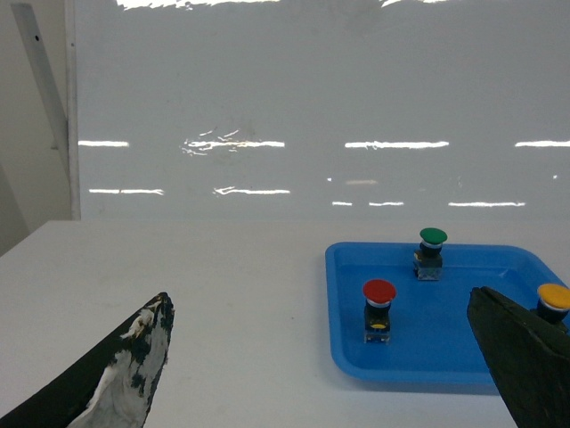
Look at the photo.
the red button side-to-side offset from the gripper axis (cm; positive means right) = 9.2
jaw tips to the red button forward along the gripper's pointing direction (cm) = 23.8
